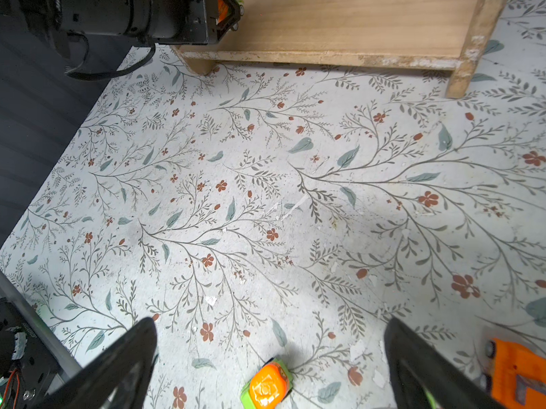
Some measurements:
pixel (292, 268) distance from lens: 248 mm
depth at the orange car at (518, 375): 152 mm
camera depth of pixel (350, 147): 273 mm
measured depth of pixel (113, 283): 330 mm
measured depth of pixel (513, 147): 215 mm
